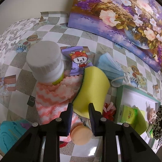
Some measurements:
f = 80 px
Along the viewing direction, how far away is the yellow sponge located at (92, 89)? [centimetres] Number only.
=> 13.0
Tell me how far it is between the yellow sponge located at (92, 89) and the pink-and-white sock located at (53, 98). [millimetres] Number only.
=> 68
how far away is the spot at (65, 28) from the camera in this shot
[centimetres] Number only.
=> 26.2
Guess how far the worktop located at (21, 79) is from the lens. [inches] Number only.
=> 6.4
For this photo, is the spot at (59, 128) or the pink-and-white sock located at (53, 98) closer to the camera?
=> spot at (59, 128)
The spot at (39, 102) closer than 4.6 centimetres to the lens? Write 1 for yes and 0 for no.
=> 0
